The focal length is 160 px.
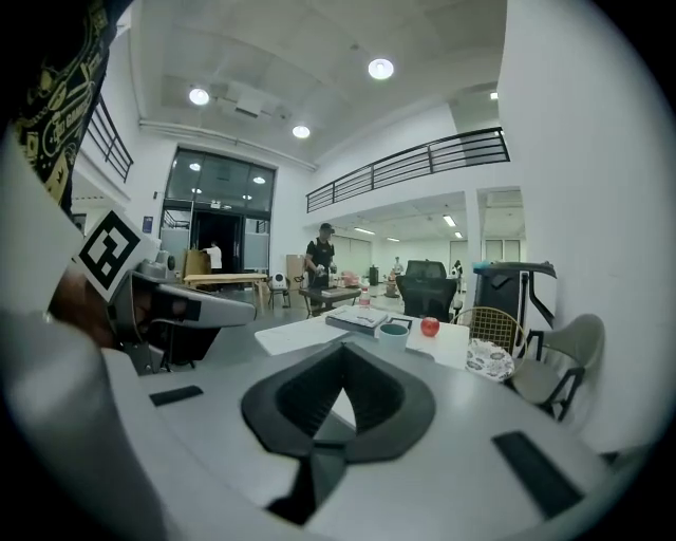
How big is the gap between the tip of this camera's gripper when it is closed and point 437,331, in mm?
639

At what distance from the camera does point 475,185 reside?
208.2 cm

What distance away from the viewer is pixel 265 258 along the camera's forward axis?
5.25 m

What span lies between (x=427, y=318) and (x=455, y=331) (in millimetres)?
173

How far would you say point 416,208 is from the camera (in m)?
3.68

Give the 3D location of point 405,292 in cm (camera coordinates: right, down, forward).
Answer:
(55.9, 24.6, 138.1)

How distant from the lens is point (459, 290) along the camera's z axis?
5503 millimetres

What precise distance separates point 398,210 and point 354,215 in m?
1.22

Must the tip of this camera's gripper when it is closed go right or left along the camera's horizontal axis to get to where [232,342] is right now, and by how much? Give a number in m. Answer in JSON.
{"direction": "left", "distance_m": 1.387}

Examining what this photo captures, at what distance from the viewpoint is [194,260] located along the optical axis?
3.52 meters

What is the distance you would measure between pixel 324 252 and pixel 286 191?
13.508ft

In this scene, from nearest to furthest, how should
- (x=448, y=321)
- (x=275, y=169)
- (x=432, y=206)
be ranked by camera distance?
(x=448, y=321), (x=432, y=206), (x=275, y=169)

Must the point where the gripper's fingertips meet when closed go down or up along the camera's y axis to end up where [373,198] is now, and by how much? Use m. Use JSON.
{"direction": "up", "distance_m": 1.684}

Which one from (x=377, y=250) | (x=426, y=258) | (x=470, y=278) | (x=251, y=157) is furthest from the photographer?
(x=377, y=250)

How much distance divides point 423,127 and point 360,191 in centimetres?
226.5

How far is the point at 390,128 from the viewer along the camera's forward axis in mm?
3433

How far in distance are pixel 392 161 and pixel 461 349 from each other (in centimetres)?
416.1

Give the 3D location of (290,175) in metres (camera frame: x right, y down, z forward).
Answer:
(-1.956, -3.340, 5.391)

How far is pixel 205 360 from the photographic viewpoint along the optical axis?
1.20m

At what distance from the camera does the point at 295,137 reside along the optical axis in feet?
14.85

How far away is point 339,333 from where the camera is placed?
64.4 centimetres

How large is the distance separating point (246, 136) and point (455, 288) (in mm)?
6437

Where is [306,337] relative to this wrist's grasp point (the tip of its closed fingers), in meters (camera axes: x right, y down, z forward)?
(-0.136, 0.234, 0.485)

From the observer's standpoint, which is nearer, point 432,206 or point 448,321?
point 448,321

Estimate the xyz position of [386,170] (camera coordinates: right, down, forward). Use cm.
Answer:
(105.5, -232.2, 353.8)

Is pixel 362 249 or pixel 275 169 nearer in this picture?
pixel 275 169

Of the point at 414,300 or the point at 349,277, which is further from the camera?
the point at 349,277
